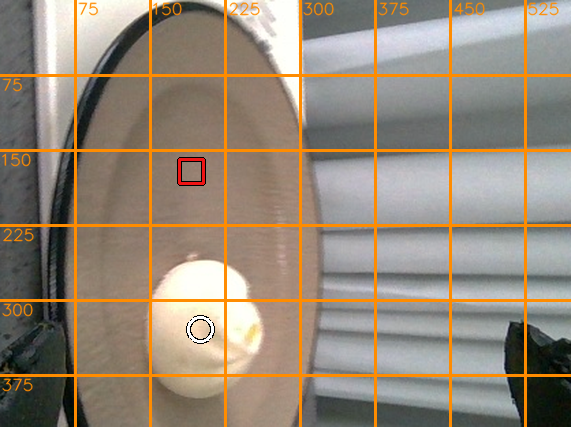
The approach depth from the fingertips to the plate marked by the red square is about 16.1 cm.
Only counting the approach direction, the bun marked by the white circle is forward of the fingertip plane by 8.7 cm.
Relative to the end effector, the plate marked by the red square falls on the left.
